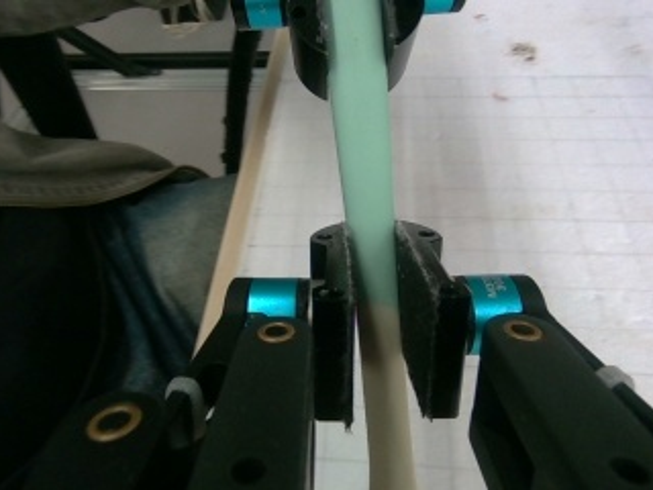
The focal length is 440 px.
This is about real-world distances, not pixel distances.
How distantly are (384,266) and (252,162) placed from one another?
18.0 centimetres

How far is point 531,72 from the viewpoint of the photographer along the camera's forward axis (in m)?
0.294

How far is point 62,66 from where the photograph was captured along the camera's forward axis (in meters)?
0.415

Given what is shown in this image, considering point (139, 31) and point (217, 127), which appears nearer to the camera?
point (217, 127)

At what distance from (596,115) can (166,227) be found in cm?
30.6

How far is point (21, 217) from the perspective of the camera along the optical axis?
0.283 meters

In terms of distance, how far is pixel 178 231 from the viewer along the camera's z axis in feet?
1.119

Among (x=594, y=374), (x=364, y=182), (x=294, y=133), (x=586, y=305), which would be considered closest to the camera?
(x=594, y=374)

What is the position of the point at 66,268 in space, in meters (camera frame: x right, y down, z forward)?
(-0.163, 0.015, 0.276)

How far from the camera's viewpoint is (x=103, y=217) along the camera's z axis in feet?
1.164

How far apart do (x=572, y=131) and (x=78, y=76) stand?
167.1 centimetres

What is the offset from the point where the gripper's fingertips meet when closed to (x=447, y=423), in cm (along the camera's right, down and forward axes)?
(3.9, 6.2, 6.0)

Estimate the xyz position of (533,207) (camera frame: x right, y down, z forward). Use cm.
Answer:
(10.8, -2.0, 23.0)

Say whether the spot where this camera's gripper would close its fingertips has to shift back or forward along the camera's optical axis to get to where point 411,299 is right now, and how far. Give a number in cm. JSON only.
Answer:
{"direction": "back", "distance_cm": 2.2}

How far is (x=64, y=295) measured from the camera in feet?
0.866

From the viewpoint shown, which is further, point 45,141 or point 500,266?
point 45,141

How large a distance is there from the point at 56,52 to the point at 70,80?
2.9 cm

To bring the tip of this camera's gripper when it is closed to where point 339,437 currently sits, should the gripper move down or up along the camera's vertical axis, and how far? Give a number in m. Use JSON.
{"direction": "down", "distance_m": 0.067}

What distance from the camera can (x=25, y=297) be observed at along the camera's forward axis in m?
0.246

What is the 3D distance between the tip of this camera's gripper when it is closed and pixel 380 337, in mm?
16

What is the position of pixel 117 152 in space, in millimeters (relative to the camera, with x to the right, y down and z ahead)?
(-182, -81, 383)

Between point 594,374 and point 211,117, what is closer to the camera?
point 594,374

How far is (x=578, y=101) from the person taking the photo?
0.273 meters

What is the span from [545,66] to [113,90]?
4.839ft

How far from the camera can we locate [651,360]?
0.180 m

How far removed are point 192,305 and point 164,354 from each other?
0.040 meters

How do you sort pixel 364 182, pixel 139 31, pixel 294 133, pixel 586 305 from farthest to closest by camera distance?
pixel 139 31 → pixel 294 133 → pixel 586 305 → pixel 364 182
